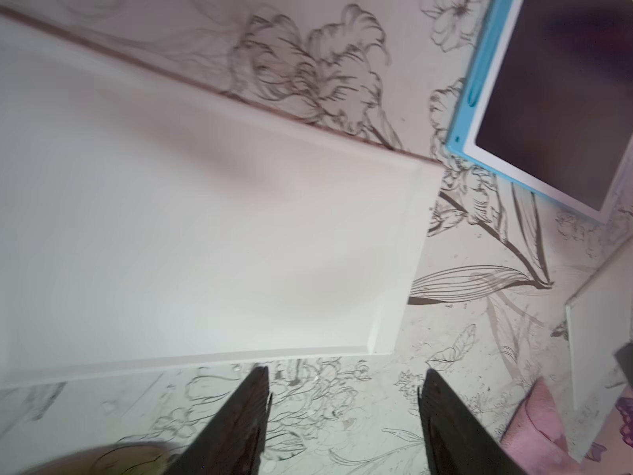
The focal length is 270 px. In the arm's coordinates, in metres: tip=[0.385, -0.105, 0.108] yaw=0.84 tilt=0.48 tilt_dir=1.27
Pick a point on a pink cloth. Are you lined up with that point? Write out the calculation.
Pink cloth: at (535, 444)
Spot straight below the gripper: (286, 275)
Error right in the picture ≈ 0.317 m
Error up in the picture ≈ -0.286 m
Picture right, in the arm's axes = (cos(yaw), sin(yaw)) = (cos(0.84), sin(0.84)) = (0.667, 0.745)
Picture up, in the arm's axes = (-sin(yaw), cos(yaw)) = (-0.745, 0.667)
Move = error right × picture right + error up × picture up = 0.317 × (0.667, 0.745) + (-0.286) × (-0.745, 0.667) = (0.425, 0.045) m
Target = tip + move = (0.385, -0.105) + (0.425, 0.045) = (0.810, -0.060) m
Distance to move = √(0.425² + 0.045²) = 0.427 m
Lined up (within 0.02 m)? 0.427 ≥ 0.02, so no
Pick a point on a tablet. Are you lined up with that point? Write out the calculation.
Tablet: at (574, 65)
Spot straight below the gripper: (286, 275)
Error right in the picture ≈ 0.256 m
Error up in the picture ≈ 0.141 m
Picture right, in the arm's axes = (cos(yaw), sin(yaw)) = (cos(0.84), sin(0.84)) = (0.667, 0.745)
Picture up, in the arm's axes = (-sin(yaw), cos(yaw)) = (-0.745, 0.667)
Move = error right × picture right + error up × picture up = 0.256 × (0.667, 0.745) + 0.141 × (-0.745, 0.667) = (0.066, 0.285) m
Target = tip + move = (0.385, -0.105) + (0.066, 0.285) = (0.451, 0.180) m
Distance to move = √(0.066² + 0.285²) = 0.293 m
Lined up (within 0.02 m)? 0.293 ≥ 0.02, so no
